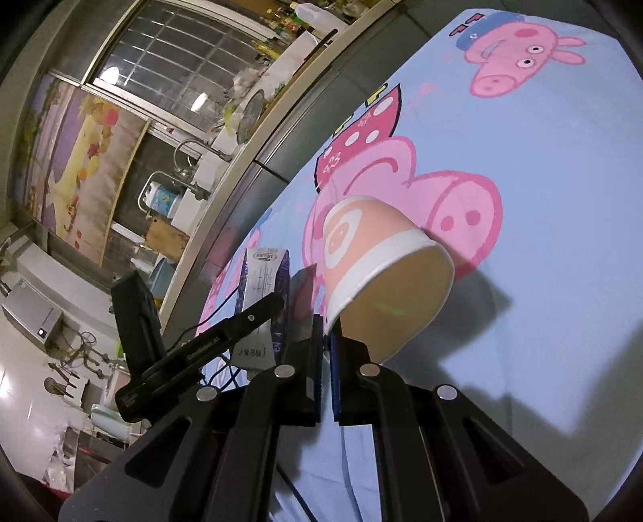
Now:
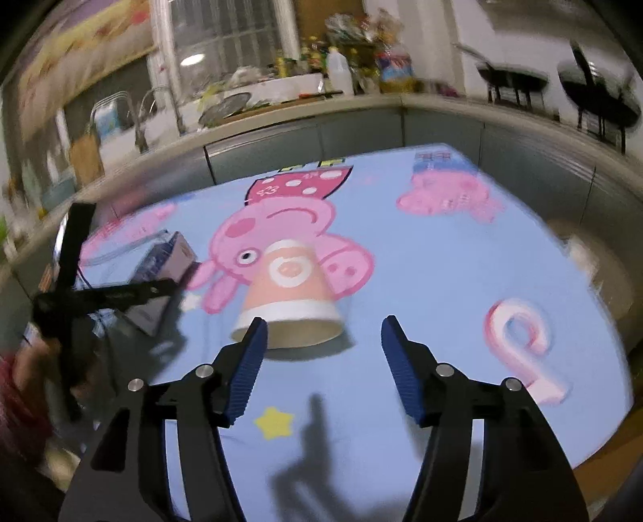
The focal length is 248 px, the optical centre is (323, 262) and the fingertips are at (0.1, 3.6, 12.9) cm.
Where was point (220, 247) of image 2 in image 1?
[312, 257]
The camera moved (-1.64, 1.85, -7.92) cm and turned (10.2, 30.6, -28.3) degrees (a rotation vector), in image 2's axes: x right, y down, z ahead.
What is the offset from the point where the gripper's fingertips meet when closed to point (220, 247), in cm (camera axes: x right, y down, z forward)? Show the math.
In image 1: (312, 257)
Lens distortion: too large to triangulate
Estimated depth ≈ 31.7 cm
Right of the camera ≈ -14.1 cm
Down from the camera ≈ -2.0 cm
From the fingertips = (right, down, depth) - fingertips = (-14.1, -2.0, 31.7) - (0.1, 3.6, 12.9) = (-14.2, -5.6, 18.8) cm
Would closing now pinch that exact spot? no
